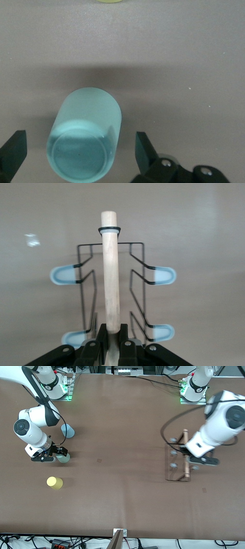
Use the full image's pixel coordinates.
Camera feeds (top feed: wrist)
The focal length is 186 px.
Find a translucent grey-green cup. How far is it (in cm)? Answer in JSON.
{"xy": [84, 138], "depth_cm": 14.2}
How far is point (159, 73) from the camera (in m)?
0.217
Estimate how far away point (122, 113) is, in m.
0.227
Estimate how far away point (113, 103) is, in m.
0.212
